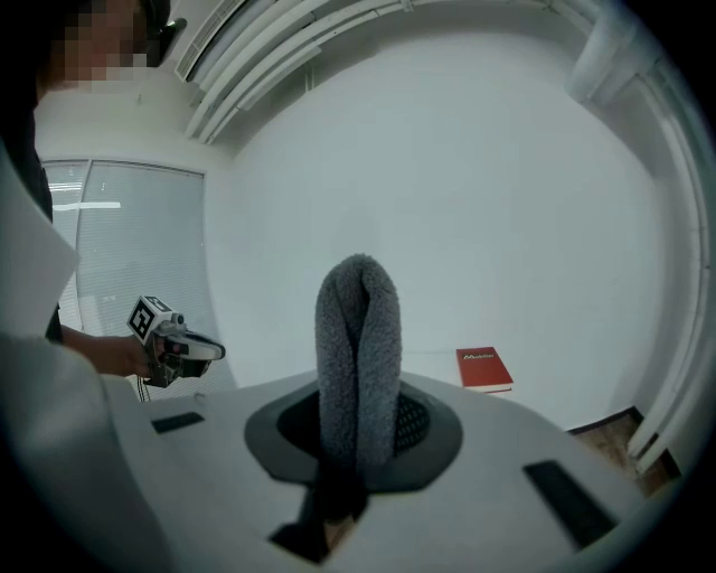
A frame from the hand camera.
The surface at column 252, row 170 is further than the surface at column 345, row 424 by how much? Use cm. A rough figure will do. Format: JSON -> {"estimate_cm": 107}
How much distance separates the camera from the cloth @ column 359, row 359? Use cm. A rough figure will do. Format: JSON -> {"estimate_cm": 7}
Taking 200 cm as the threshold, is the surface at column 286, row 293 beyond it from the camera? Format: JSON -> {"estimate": false}
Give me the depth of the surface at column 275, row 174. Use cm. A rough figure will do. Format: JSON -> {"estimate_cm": 102}
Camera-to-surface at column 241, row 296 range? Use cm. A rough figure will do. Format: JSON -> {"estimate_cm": 128}
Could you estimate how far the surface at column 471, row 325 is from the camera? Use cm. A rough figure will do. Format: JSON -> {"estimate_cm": 65}
